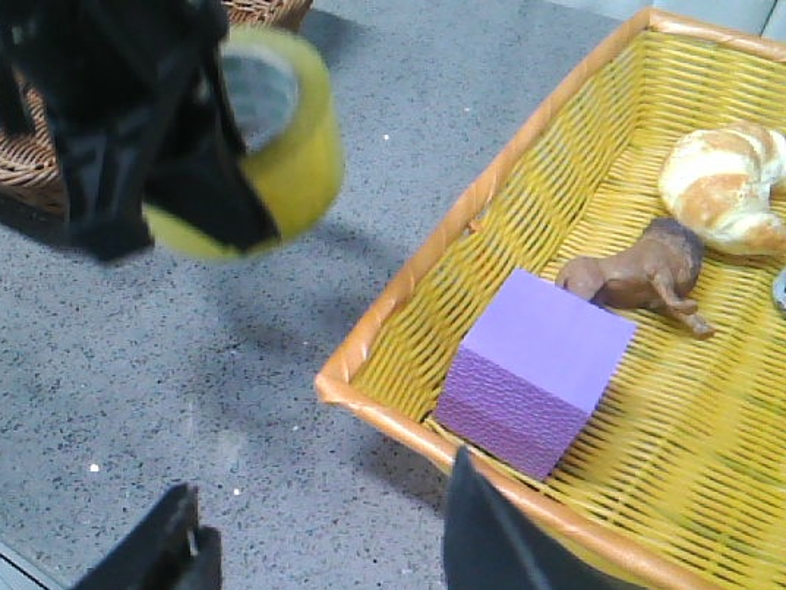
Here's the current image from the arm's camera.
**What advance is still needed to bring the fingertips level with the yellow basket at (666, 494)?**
~19.4 cm

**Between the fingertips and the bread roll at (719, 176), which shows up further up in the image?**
The bread roll at (719, 176)

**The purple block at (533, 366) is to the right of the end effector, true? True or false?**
True

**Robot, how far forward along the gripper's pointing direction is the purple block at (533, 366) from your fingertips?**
~18.3 cm

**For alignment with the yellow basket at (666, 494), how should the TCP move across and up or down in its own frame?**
Right: 16.0 cm, then down: 11.7 cm

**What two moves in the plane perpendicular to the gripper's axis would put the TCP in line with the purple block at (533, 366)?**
Right: 8.9 cm, then down: 4.9 cm

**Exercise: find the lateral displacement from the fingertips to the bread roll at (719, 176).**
Right: 22.6 cm

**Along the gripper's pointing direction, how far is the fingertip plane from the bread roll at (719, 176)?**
~32.4 cm

